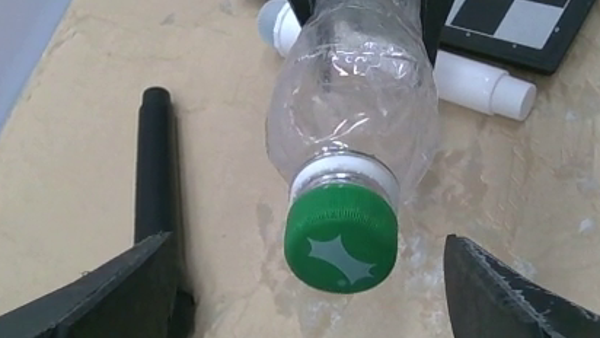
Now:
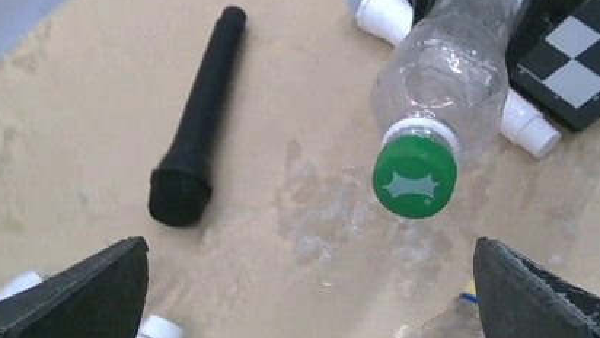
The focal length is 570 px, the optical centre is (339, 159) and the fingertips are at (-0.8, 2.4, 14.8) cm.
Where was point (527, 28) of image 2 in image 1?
out of view
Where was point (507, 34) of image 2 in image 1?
[415, 4]
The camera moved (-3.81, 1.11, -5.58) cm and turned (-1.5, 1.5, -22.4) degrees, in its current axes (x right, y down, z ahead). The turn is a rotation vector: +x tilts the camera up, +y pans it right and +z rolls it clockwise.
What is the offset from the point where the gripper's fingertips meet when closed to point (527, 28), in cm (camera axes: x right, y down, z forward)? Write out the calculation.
In image 1: out of view, so can't triangulate
Depth ≈ 28.9 cm
Right of the camera = (x − centre x) × depth ÷ focal length = (527 − 339) × 28.9 ÷ 570 = 9.5 cm
Down from the camera = (y − centre y) × depth ÷ focal length = (28 − 159) × 28.9 ÷ 570 = -6.6 cm
From the fingertips = (right, down, depth) − fingertips = (9.5, -6.6, 28.9) − (-0.8, 2.4, 14.8) = (10.3, -9.0, 14.1) cm
Between the fingers? no
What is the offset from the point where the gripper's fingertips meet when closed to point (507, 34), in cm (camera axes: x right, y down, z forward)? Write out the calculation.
In image 1: (415, 4)
Lens distortion: small
Corrected for the turn = (415, 4) rotated by (1.5, -1.5, 22.4) degrees = (457, 27)
Shift in x = 457 − 507 = -50 px
Pixels from centre = 457 − 339 = 118 px
Depth = (focal length × move right − pixels from centre × move ahead) ÷ shift = (570 × (-3.81) − 118 × (-5.58)) ÷ (-50) = (-2171.7 − (-658.44)) ÷ (-50) = -1513.26 ÷ (-50) = 30.3 cm
Right of the camera = (x − centre x) × depth ÷ focal length = (507 − 339) × 30.3 ÷ 570 = 8.9 cm
Down from the camera = (y − centre y) × depth ÷ focal length = (34 − 159) × 30.3 ÷ 570 = -6.6 cm
From the fingertips = (right, down, depth) − fingertips = (8.9, -6.6, 30.3) − (-0.8, 2.4, 14.8) = (9.7, -9.0, 15.5) cm
Between the fingers? no
